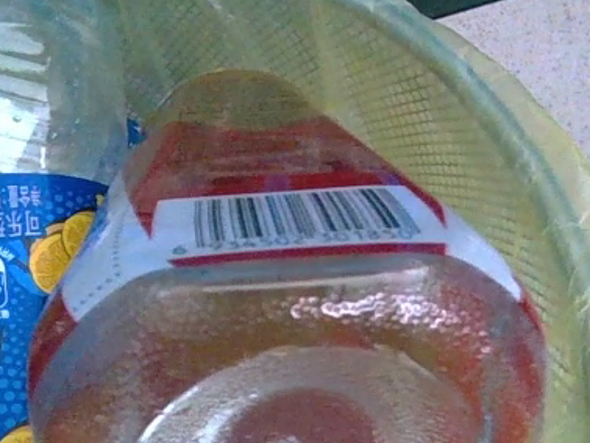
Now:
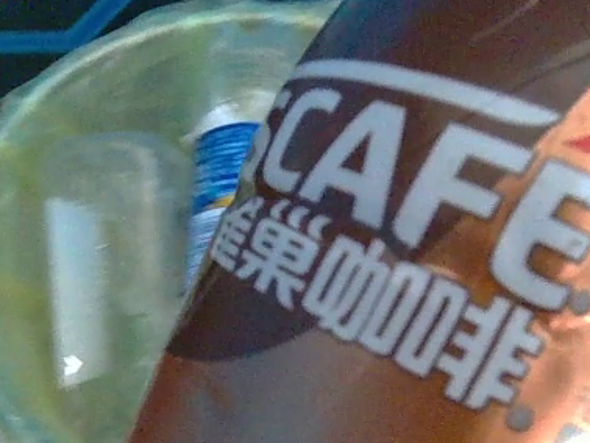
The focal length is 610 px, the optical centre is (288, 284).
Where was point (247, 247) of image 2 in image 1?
moved
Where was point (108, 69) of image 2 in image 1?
out of view
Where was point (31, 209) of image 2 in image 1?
out of view
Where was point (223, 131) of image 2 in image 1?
out of view
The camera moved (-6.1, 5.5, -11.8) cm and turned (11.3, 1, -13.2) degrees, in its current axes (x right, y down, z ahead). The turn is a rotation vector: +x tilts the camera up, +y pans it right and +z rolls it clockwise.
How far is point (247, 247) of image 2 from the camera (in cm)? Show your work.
In image 1: it moved, so can't triangulate
Estimated depth ≈ 6.3 cm
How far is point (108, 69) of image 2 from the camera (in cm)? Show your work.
In image 1: out of view, so can't triangulate
Estimated depth ≈ 29.7 cm
